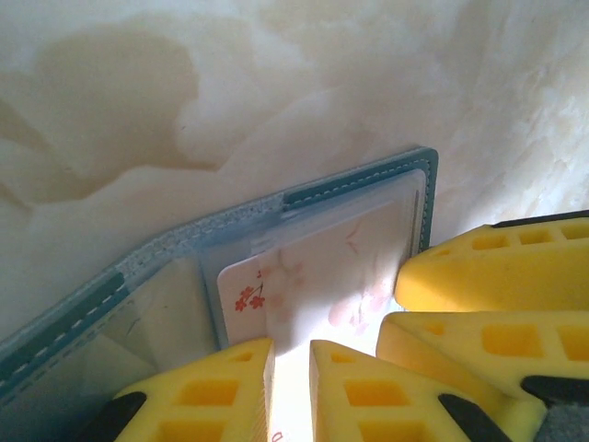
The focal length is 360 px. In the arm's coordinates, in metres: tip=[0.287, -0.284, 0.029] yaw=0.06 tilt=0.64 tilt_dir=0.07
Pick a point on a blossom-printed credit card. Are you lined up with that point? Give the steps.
Blossom-printed credit card: pixel (244, 295)
Spot straight below the gripper: (276, 341)
Gap right in the image: about -0.009 m
Gap up in the image: about 0.019 m
Image right, in the arm's axes = (cos(yaw), sin(yaw)) = (cos(0.06), sin(0.06)) = (0.998, 0.060)
Image up, in the arm's axes = (-sin(yaw), cos(yaw)) = (-0.060, 0.998)
Move = gap right * image right + gap up * image up = -0.009 * (0.998, 0.060) + 0.019 * (-0.060, 0.998) = (-0.010, 0.018) m
New position = tip + move = (0.287, -0.284) + (-0.010, 0.018) = (0.277, -0.266) m
Length of the move = sqrt((-0.010)^2 + 0.018^2) = 0.021 m
Lined up (within 0.02 m)? 0.021 >= 0.02, so no
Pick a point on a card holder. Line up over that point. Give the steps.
Card holder: pixel (359, 189)
Spot straight below the gripper: (276, 341)
Gap right in the image: about 0.032 m
Gap up in the image: about 0.036 m
Image right, in the arm's axes = (cos(yaw), sin(yaw)) = (cos(0.06), sin(0.06)) = (0.998, 0.060)
Image up, in the arm's axes = (-sin(yaw), cos(yaw)) = (-0.060, 0.998)
Move = gap right * image right + gap up * image up = 0.032 * (0.998, 0.060) + 0.036 * (-0.060, 0.998) = (0.030, 0.038) m
New position = tip + move = (0.287, -0.284) + (0.030, 0.038) = (0.317, -0.246) m
Length of the move = sqrt(0.030^2 + 0.038^2) = 0.048 m
Lined up already (within 0.02 m)? 0.048 >= 0.02, so no
